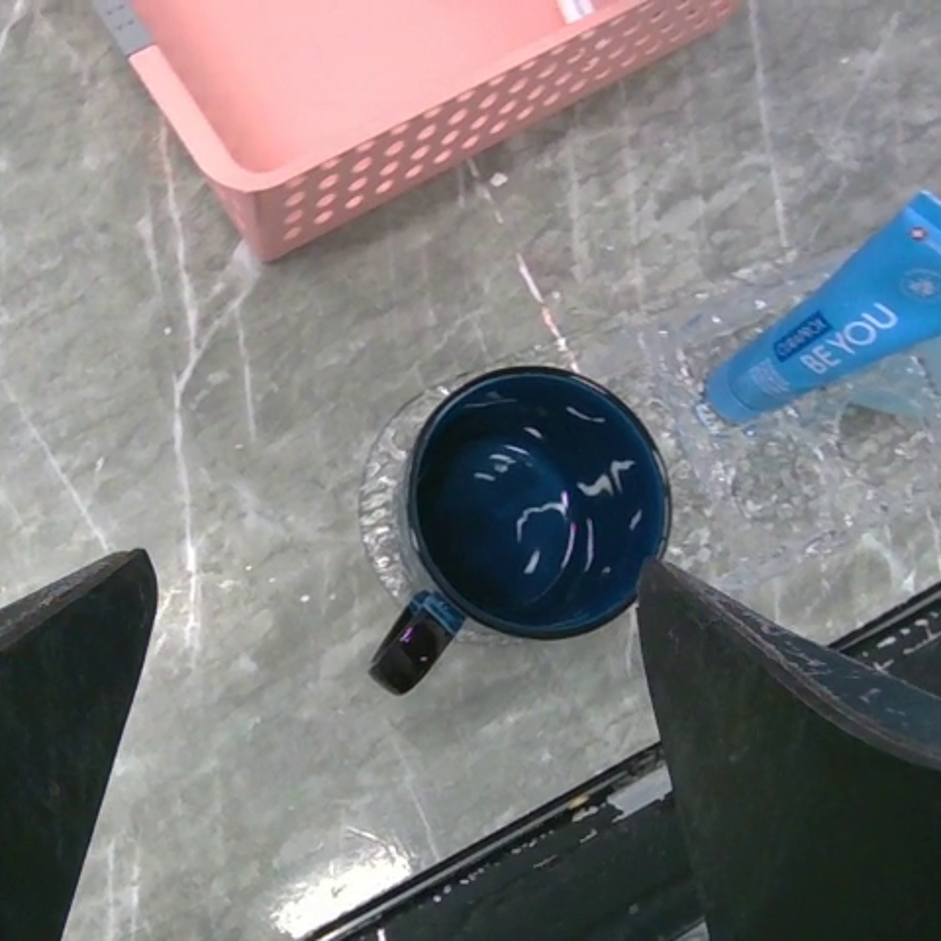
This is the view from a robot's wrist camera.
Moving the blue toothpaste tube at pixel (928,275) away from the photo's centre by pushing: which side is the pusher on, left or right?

left

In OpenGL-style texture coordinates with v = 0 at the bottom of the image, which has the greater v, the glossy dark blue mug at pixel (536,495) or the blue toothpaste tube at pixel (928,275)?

the blue toothpaste tube

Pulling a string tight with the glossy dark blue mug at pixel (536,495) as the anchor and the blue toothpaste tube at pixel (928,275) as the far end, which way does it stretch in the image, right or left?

right

